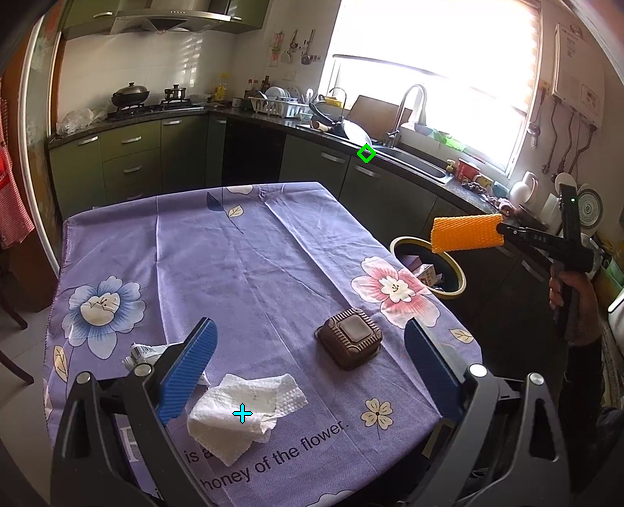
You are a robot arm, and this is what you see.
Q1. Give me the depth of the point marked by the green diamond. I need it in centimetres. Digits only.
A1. 89.5

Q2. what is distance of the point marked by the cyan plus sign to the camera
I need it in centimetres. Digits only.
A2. 14.7

